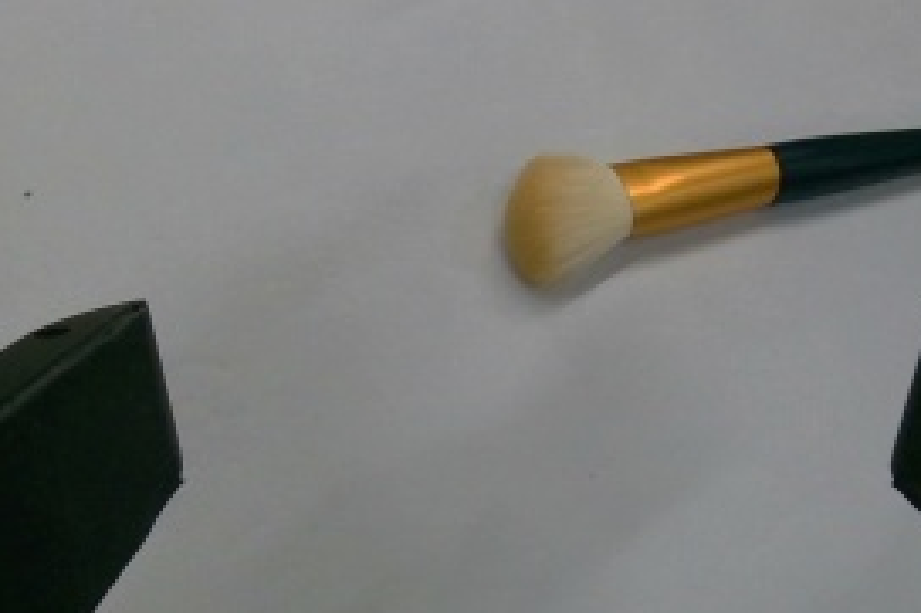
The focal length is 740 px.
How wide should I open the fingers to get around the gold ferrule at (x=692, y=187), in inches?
about 0.7 inches
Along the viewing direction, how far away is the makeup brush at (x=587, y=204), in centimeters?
about 18.8 centimeters
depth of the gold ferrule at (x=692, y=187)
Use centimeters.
about 19.8 centimeters
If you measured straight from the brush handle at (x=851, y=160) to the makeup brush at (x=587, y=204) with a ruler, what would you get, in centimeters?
about 8.5 centimeters
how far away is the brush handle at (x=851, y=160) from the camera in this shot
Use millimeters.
about 211 millimeters
